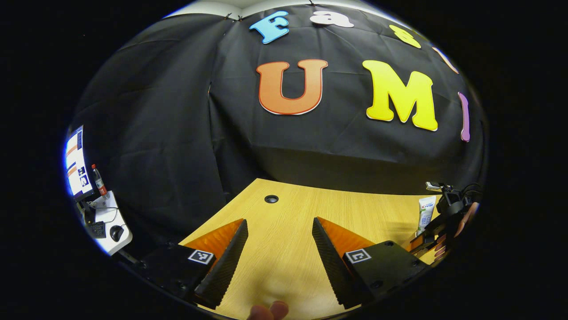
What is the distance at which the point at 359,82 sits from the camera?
0.40m

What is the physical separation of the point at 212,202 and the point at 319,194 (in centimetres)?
52.1

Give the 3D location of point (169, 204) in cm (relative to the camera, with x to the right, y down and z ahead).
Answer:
(-54.1, 22.4, 48.6)

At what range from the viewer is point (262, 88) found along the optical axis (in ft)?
1.66

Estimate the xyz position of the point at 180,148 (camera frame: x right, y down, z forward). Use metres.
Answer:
(-0.438, -0.072, 0.484)

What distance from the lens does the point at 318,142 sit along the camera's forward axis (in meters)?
0.52

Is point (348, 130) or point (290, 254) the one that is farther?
point (348, 130)

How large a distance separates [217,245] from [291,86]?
22.76 inches

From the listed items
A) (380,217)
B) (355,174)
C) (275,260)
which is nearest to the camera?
(275,260)

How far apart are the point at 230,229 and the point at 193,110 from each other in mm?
596

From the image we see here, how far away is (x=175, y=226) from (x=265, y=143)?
68.3cm

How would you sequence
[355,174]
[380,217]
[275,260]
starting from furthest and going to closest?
[355,174], [380,217], [275,260]

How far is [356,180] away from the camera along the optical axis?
1.721 ft

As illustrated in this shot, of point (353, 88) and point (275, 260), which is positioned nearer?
point (275, 260)

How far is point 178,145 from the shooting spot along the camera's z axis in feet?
1.56

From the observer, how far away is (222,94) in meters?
0.51

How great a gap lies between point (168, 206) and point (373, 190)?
94.4 cm

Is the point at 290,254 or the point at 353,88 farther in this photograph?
the point at 353,88

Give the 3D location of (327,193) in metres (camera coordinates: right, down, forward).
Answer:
(0.179, 0.139, 0.548)

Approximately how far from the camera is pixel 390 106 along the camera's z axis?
37.7 centimetres

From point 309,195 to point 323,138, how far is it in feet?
0.84

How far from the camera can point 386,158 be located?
0.44m

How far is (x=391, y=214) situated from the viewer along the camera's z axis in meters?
0.38
